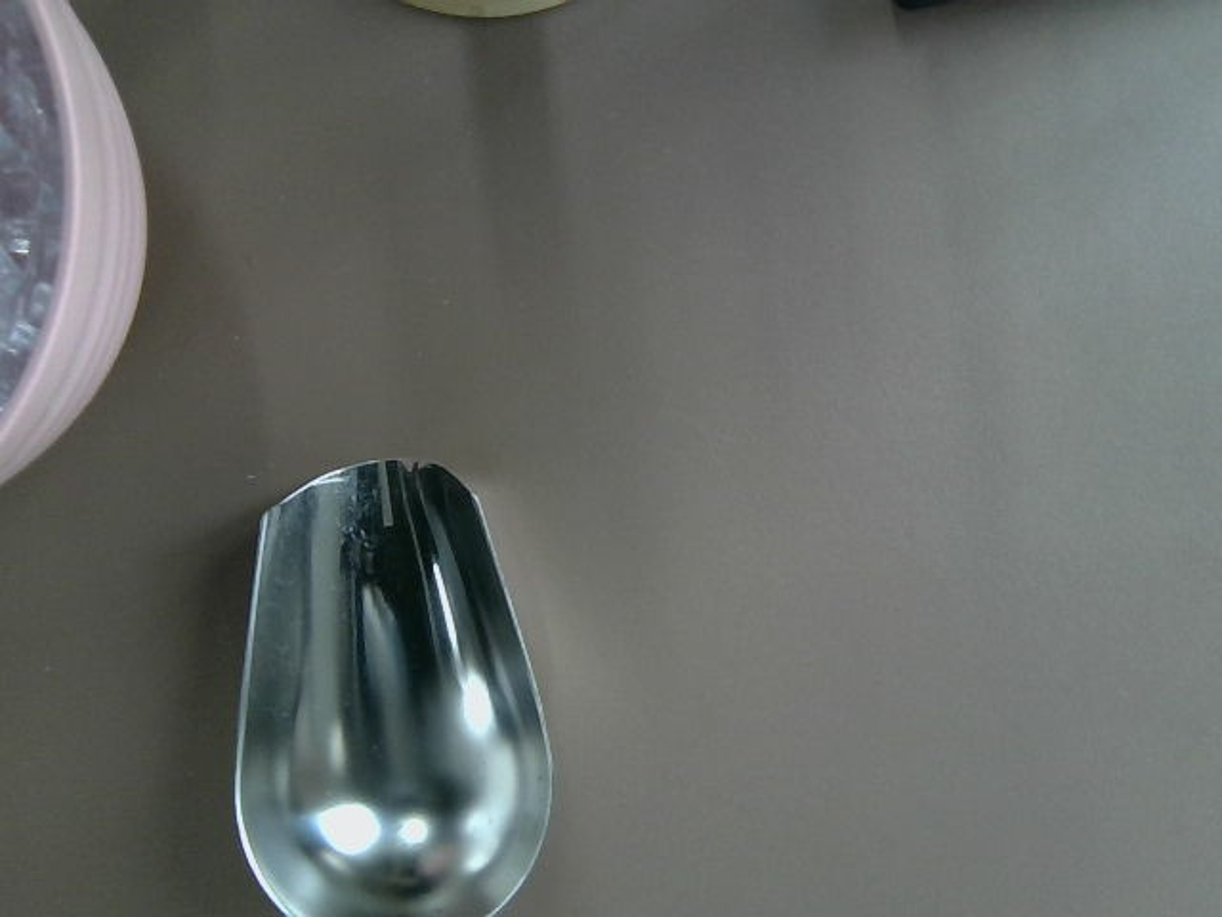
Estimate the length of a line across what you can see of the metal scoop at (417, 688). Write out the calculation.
Actual size ≈ 9.3 cm
Opposite edges: (241, 688), (537, 688)
Apparent size = 537 - 241 = 296 px
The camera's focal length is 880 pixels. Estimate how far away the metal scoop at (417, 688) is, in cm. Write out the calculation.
Depth = focal length × actual size / apparent size = 880 × 9.3 / 296 = 27.6 cm
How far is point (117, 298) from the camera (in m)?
0.229
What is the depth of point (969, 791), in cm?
30.6
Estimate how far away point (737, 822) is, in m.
0.307
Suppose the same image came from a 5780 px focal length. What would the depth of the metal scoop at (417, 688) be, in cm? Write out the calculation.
Depth = focal length × actual size / apparent size = 5780 × 9.3 / 296 = 181.6 cm
